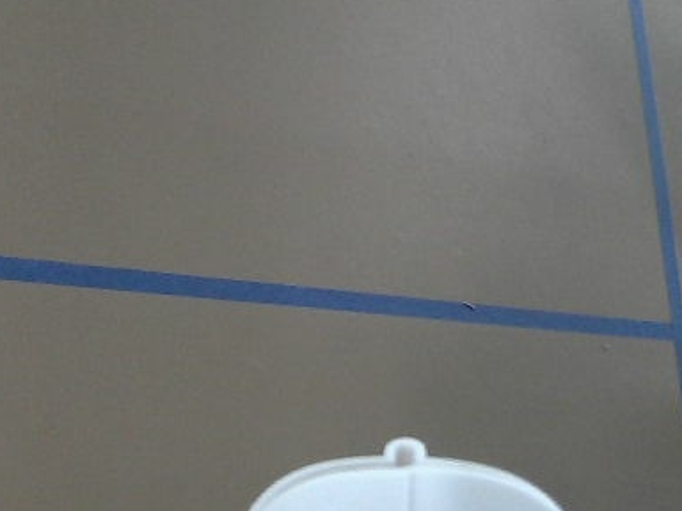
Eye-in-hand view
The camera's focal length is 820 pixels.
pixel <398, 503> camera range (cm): 13.7
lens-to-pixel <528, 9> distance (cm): 49.6
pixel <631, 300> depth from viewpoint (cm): 45.6
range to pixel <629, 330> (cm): 44.9
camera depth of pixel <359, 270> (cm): 40.3
